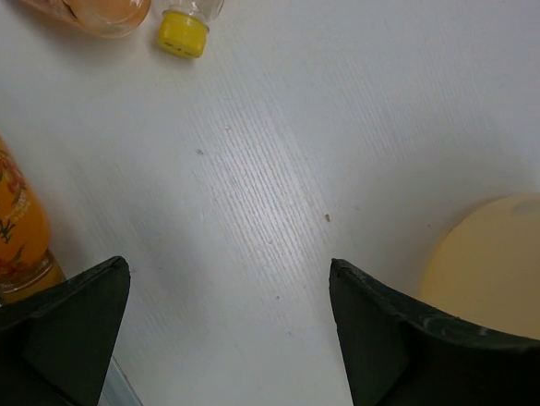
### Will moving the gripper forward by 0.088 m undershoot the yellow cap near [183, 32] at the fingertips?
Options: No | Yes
Yes

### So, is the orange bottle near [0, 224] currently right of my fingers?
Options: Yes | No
No

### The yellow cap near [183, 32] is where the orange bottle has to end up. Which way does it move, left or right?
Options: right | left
right

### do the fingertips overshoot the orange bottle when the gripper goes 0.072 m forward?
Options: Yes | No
Yes

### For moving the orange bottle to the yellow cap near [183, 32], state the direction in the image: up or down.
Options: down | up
up

